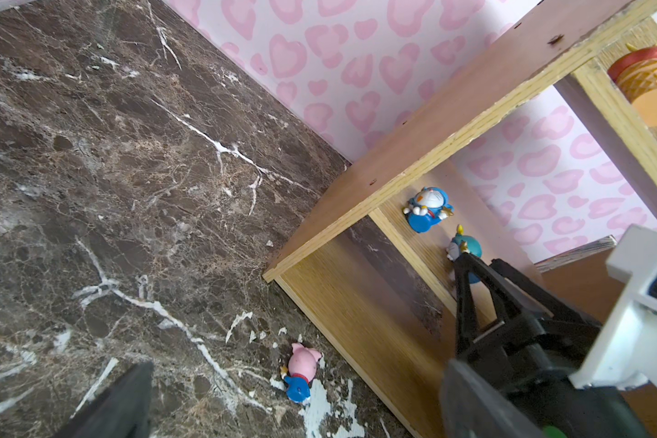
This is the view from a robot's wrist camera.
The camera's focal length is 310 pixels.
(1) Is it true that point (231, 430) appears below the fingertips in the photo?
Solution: yes
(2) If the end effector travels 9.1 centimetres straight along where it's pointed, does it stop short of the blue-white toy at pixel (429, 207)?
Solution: yes
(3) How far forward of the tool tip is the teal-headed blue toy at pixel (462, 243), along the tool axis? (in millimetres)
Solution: 171 millimetres
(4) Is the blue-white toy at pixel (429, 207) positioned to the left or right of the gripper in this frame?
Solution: right
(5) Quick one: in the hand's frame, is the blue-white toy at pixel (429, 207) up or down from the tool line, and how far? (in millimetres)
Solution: 39 millimetres down
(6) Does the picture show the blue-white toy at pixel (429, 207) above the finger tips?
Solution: yes
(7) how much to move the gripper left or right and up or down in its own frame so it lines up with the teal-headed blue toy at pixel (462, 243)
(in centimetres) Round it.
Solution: 15 centimetres to the right, 7 centimetres down
